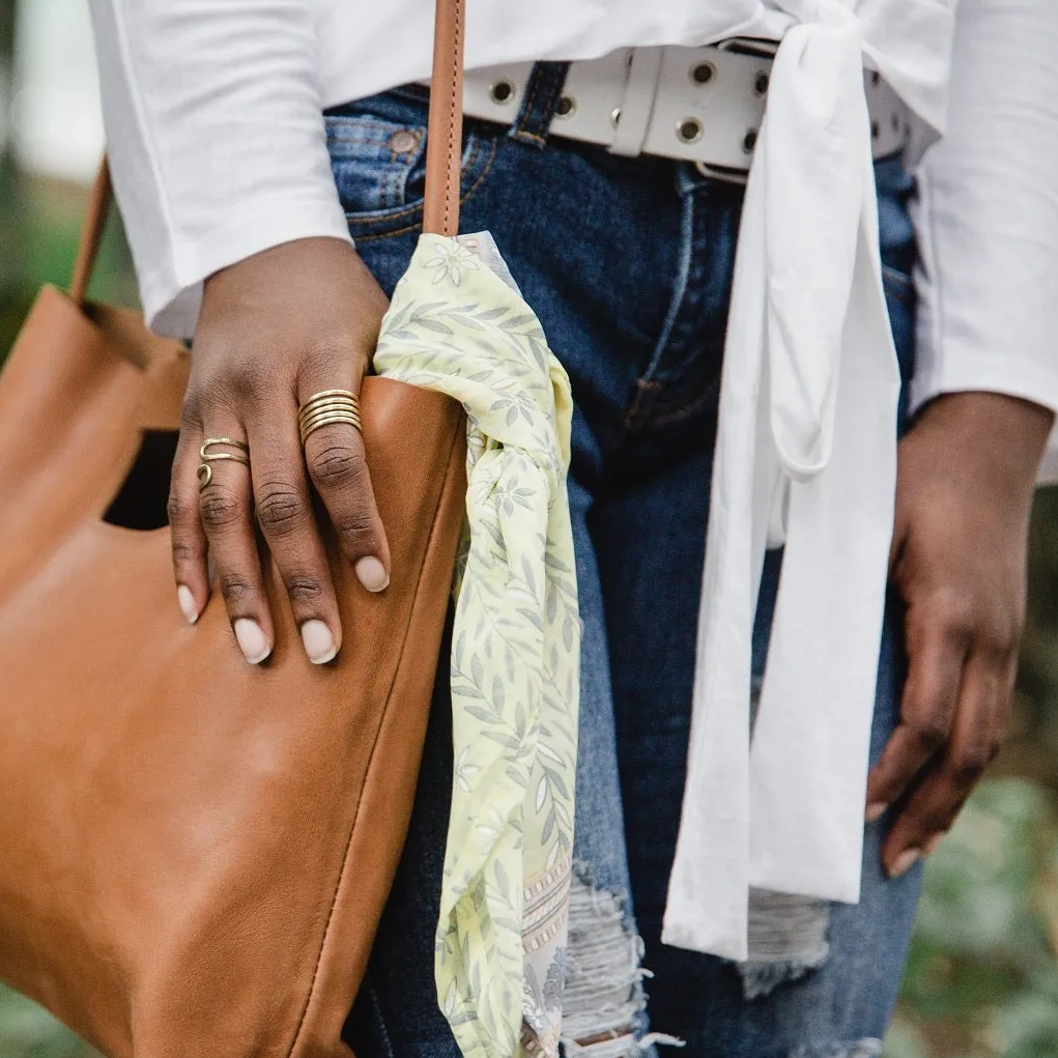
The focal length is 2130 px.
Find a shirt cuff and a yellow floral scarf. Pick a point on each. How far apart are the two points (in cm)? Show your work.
Shirt cuff: at (225, 250), depth ~ 96.3 cm
Yellow floral scarf: at (502, 668), depth ~ 89.4 cm
Gap in the image plane ~ 22.0 cm
Depth gap = 96.3 - 89.4 = 6.9 cm
Distance = sqrt(gap in the image plane**2 + depth gap**2) = sqrt(22.0**2 + 6.9**2) = 23.1 cm
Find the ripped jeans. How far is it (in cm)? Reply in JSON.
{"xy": [633, 727], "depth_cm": 109.9}
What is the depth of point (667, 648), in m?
1.084
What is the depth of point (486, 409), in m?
0.904
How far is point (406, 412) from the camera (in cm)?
90.6
